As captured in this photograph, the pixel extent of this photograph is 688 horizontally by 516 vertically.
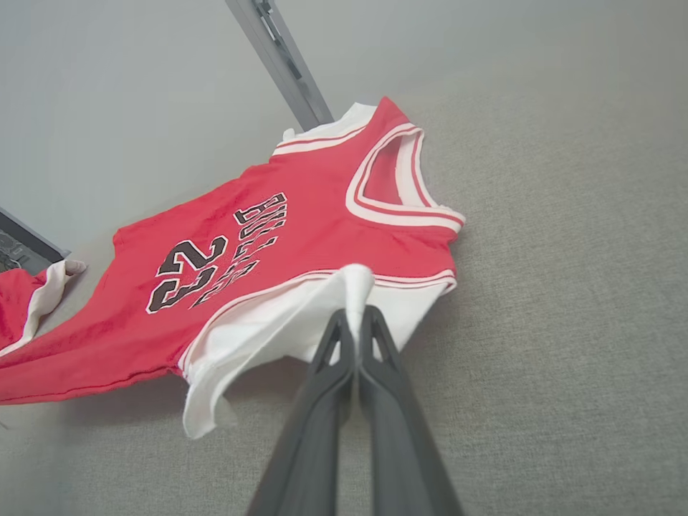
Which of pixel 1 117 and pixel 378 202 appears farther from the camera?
pixel 1 117

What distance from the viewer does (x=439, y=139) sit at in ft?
1.083

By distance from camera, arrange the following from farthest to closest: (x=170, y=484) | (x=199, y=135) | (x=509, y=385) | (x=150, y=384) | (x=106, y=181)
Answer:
1. (x=106, y=181)
2. (x=199, y=135)
3. (x=150, y=384)
4. (x=170, y=484)
5. (x=509, y=385)

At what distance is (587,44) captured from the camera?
343 millimetres

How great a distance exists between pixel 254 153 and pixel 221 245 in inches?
21.40

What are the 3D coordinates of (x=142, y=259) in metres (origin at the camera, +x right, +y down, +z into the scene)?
(-0.232, 0.001, 0.411)

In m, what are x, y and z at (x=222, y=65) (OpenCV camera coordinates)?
(-0.236, -0.374, 0.718)

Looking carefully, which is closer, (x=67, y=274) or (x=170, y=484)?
(x=170, y=484)

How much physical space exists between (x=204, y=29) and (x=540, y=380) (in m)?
0.780

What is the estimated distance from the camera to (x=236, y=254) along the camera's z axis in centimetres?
33.3

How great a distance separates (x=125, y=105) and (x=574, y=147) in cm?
87.4

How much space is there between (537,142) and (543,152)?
13 mm

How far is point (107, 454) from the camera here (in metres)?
0.270

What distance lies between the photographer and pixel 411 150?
1.084 feet

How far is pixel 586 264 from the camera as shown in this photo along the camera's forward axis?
194 mm

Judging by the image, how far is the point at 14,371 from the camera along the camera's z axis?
0.834 ft

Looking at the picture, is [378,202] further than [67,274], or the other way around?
[67,274]

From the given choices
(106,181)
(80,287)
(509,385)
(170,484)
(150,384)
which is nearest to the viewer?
(509,385)

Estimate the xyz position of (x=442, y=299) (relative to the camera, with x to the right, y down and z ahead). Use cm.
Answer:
(6.1, 2.5, 21.6)

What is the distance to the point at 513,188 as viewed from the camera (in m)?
0.251

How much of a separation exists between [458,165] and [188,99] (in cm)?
68.9

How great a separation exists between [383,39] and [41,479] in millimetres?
773

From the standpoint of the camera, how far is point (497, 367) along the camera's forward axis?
0.180 metres
